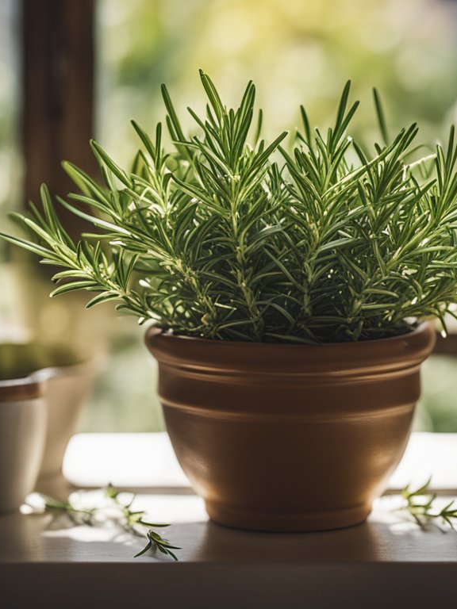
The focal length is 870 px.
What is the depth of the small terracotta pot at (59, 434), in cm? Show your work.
Endpoints: (75, 364), (45, 494)
Real size ≈ 12.4 cm
Size in pixels = √((75 − 45)² + (494 − 364)²) = 133 px
Distance = focal length × real size ÷ size in pixels = 870 × 12.4 ÷ 133 = 81.1 cm
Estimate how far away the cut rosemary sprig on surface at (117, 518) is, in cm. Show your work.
Endpoints: (44, 495), (175, 560)
Real size ≈ 12.1 cm
Size in pixels = √((175 − 44)² + (560 − 495)²) = 146 px
Distance = focal length × real size ÷ size in pixels = 870 × 12.1 ÷ 146 = 72.1 cm
